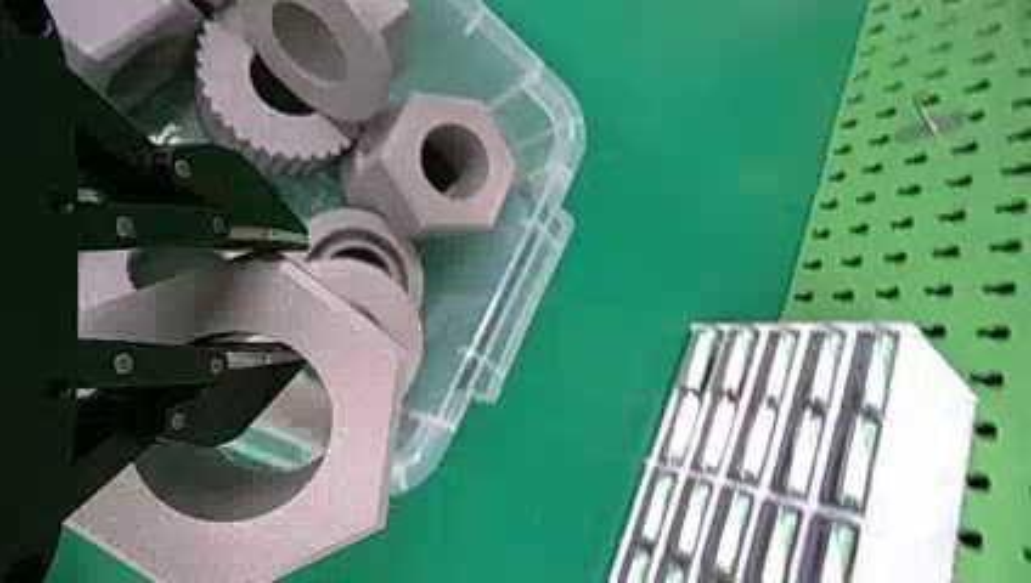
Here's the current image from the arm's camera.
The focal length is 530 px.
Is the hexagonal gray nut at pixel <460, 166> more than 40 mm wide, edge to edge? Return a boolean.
True
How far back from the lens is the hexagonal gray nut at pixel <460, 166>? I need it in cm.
Roughly 38.6 cm
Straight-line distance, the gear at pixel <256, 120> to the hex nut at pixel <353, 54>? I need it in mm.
Roughly 83 mm
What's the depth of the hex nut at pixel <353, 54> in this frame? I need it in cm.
Roughly 28.9 cm
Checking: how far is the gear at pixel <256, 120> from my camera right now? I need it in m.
Roughly 0.323 m
